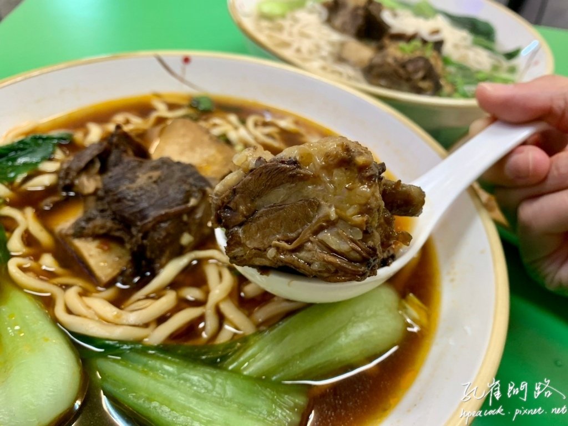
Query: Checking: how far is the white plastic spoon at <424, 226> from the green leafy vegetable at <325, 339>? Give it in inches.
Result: 2.0 in.
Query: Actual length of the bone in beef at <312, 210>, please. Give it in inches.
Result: 2.1 in.
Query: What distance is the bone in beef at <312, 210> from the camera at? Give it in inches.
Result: 6.1 in.
